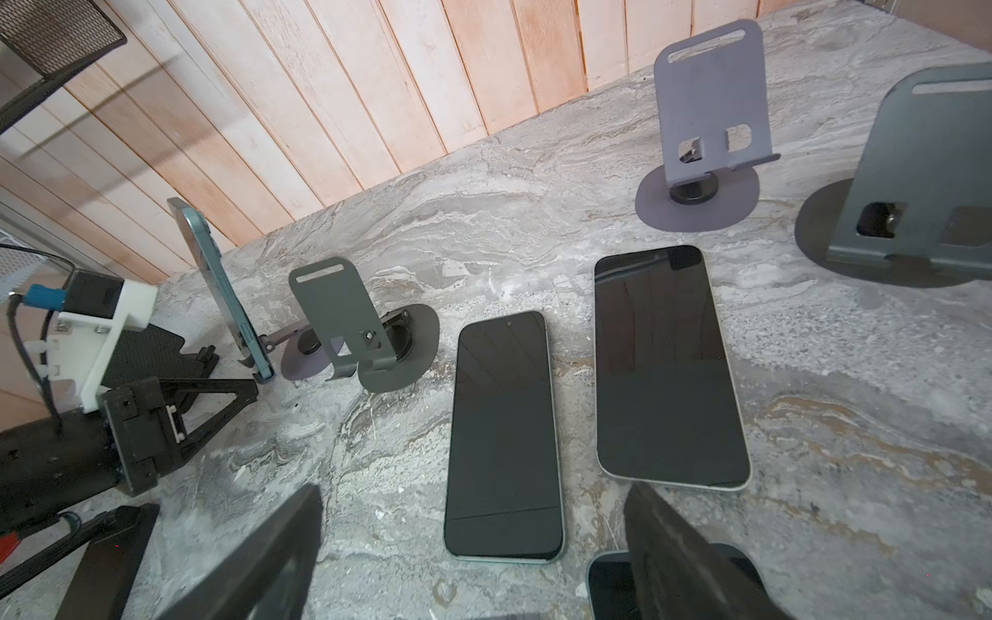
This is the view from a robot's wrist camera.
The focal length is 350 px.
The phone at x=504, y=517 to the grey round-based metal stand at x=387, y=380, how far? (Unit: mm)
144 mm

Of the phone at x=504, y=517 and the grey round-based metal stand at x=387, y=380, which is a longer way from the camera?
the grey round-based metal stand

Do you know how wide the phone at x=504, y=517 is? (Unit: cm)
7.0 cm

